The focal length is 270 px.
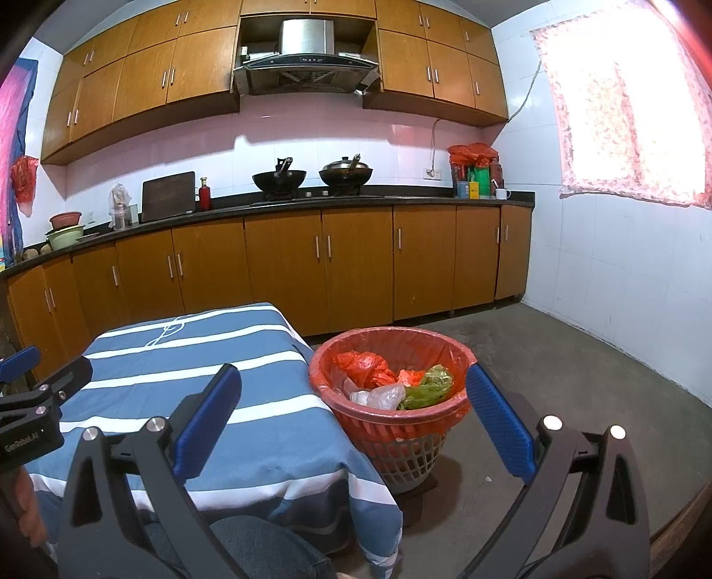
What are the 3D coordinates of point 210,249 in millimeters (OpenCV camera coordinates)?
(-692, -198, 1173)

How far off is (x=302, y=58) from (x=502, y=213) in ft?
5.07

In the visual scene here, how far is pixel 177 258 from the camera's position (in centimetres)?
113.2

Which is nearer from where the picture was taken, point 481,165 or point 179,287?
point 179,287

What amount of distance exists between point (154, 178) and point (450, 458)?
2.24 m

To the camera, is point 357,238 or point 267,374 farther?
point 357,238

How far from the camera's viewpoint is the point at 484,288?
169.0cm

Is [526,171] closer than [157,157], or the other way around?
[157,157]

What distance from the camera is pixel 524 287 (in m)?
1.81

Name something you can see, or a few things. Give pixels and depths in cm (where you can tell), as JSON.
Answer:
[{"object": "patterned curtain", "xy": [623, 112]}, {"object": "lined basket", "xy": [401, 440], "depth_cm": 33.4}]

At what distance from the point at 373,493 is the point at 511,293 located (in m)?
1.90

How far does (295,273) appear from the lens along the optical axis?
52.29 inches

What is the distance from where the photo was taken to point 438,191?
200.2 cm

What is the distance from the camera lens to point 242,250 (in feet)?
4.00

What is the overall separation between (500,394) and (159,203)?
2.00m

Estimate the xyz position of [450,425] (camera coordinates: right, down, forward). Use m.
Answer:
(0.136, 0.191, 0.339)

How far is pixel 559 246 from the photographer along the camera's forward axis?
4.791ft

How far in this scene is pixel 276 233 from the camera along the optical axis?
1247 millimetres
